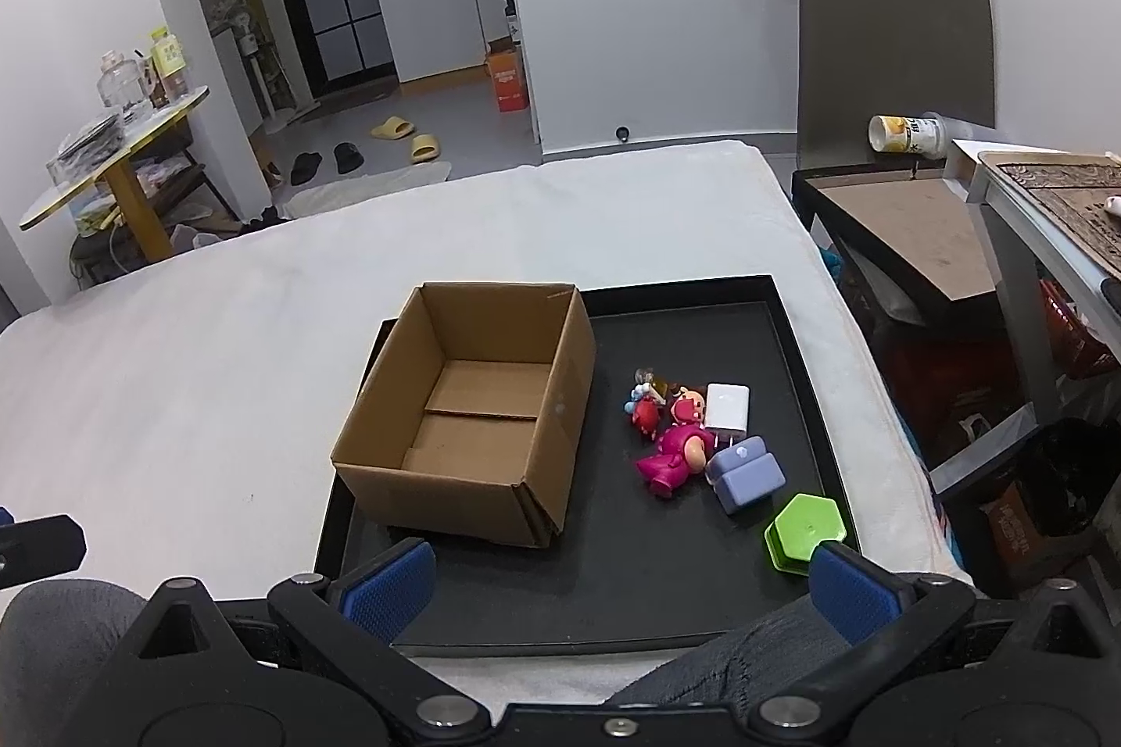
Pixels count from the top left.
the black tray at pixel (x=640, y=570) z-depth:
391 mm
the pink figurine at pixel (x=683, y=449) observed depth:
419 mm
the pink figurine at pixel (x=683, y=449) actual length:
59 mm
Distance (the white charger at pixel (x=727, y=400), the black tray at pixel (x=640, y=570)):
151 mm
